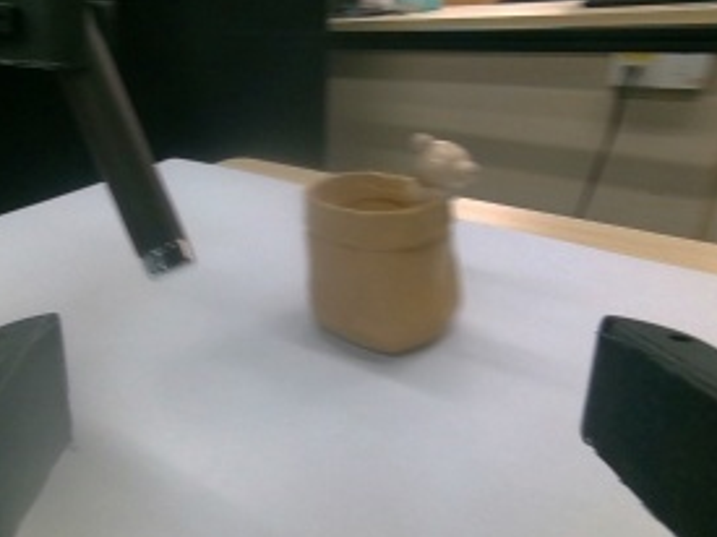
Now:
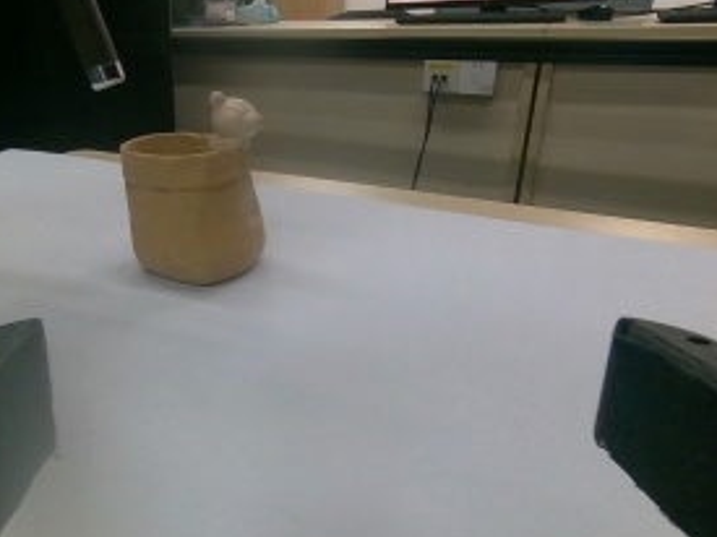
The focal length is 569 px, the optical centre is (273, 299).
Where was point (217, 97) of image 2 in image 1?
[423, 141]
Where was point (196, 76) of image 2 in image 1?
[351, 70]
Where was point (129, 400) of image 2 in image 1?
[311, 512]
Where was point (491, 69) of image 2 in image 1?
[703, 59]
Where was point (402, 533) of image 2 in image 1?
out of view
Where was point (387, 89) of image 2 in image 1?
[565, 84]
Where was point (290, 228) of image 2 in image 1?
[482, 279]
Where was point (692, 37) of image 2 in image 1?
out of view
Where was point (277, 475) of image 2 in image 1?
out of view
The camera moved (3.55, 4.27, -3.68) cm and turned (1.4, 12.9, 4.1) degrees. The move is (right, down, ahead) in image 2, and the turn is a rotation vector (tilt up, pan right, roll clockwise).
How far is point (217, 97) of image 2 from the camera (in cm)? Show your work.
Same point in image 1: (423, 141)
Lens distortion: small
With the camera's turn undone = (423, 141) rotated by (-1.4, -12.9, -4.1) degrees = (281, 155)
Shift in x = 281 − 217 = 64 px
Pixels from centre = 281 − 273 = 8 px
Depth = (focal length × move right − pixels from centre × move ahead) / shift = (569 × 3.55 − 8 × (-3.68)) / 64 = (2019.95 − (-29.44)) / 64 = 2049.39 / 64 = 32.0 cm
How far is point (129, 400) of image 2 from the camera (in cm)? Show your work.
Same point in image 1: (311, 512)
Lens distortion: small
With the camera's turn undone = (311, 512) rotated by (-1.4, -12.9, -4.1) degrees = (198, 531)
Shift in y = 531 − 400 = 131 px
Pixels from centre = 531 − 299 = 232 px
Depth = (focal length × move down − pixels from centre × move ahead) / shift = (569 × 4.27 − 232 × (-3.68)) / 131 = (2429.63 − (-853.76)) / 131 = 3283.39 / 131 = 25.1 cm
